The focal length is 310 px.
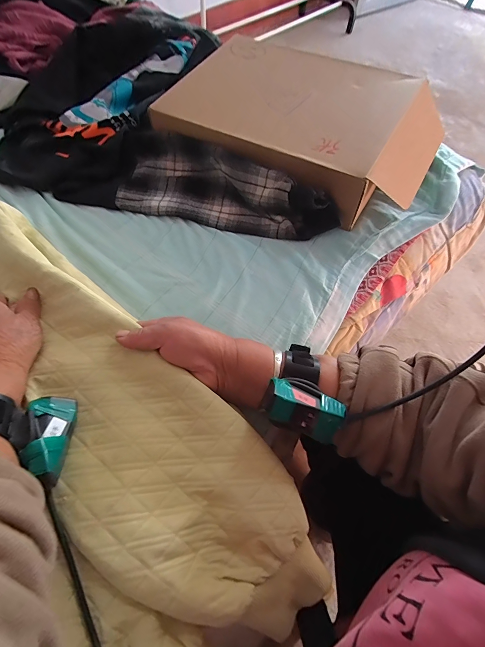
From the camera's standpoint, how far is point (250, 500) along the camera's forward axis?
0.272m

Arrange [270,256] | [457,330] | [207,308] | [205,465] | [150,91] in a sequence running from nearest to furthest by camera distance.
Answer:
[205,465], [207,308], [270,256], [150,91], [457,330]

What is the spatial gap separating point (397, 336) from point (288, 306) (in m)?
0.660

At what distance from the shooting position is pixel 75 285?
0.341m

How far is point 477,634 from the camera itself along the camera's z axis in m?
0.167

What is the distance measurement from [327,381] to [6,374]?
0.931ft

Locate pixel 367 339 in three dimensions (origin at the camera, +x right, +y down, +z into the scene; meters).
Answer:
(0.170, 0.022, 0.428)

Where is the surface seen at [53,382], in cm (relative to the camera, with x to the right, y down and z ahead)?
(-18.5, 5.8, 30.6)

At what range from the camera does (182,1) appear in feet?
4.891

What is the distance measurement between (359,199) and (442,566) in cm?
38.3

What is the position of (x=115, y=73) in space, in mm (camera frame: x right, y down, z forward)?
(-254, -500, 627)

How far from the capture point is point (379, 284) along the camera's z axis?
17.16 inches

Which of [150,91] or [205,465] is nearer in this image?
[205,465]

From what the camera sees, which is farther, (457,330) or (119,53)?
(457,330)

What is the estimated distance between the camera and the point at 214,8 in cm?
183.2

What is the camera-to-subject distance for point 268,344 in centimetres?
36.8

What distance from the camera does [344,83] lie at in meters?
0.480

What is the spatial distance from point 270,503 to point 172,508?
0.281ft

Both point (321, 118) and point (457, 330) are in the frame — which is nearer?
point (321, 118)

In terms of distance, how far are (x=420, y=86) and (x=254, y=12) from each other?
2.018m

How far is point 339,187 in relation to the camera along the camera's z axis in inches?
16.21

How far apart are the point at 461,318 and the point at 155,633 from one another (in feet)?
3.534

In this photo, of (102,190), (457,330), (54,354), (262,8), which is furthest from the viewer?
(262,8)
